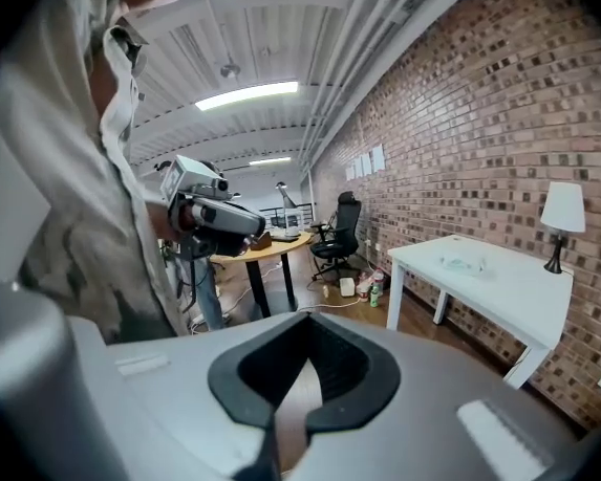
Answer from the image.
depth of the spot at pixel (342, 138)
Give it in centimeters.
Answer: 246.6 centimeters.
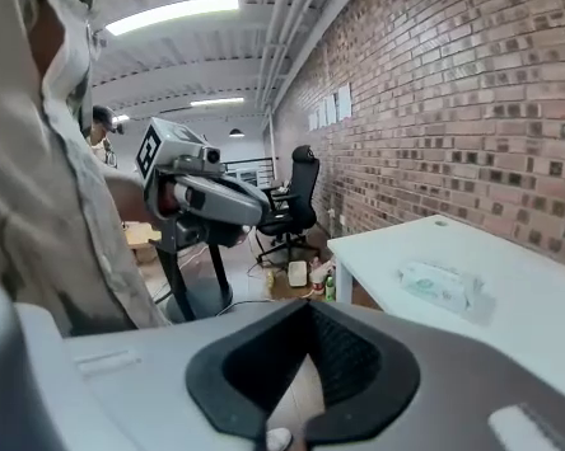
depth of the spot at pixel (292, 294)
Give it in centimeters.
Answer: 149.3 centimeters.
